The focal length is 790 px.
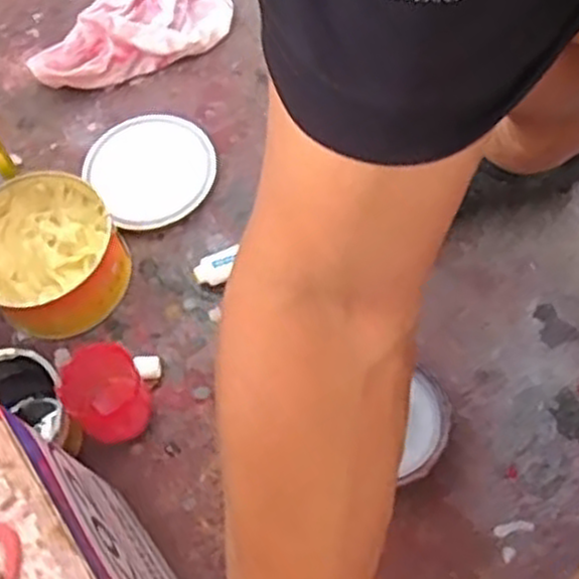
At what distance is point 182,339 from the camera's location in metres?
0.674

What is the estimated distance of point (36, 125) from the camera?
787 mm

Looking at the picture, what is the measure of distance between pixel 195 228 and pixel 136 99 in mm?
169

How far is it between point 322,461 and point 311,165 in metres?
0.124

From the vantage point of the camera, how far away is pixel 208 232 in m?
0.717

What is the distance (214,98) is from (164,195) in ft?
0.425

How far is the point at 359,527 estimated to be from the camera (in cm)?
33.0

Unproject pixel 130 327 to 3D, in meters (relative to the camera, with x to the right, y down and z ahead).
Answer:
(-0.137, 0.033, 0.684)

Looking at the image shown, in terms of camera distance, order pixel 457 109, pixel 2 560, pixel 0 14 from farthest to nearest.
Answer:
pixel 0 14, pixel 2 560, pixel 457 109

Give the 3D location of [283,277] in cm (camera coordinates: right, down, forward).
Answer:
(-0.2, -0.4, 28.9)

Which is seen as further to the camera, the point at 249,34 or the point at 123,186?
the point at 249,34

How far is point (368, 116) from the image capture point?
0.753 ft

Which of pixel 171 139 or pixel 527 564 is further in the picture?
pixel 171 139

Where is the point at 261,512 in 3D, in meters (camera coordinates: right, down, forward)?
(-0.011, 0.088, 0.319)

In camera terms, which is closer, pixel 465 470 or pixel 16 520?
pixel 16 520

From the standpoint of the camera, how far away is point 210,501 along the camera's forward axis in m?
0.618

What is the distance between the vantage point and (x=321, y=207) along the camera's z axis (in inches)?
10.12

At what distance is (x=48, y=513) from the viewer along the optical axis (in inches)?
14.75

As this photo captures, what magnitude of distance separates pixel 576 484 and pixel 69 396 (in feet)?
1.257

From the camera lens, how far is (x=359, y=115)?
0.230 m

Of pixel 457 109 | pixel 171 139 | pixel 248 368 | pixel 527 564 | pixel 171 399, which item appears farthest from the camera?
pixel 171 139

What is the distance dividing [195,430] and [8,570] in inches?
11.11

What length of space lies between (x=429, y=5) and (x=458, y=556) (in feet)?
1.567
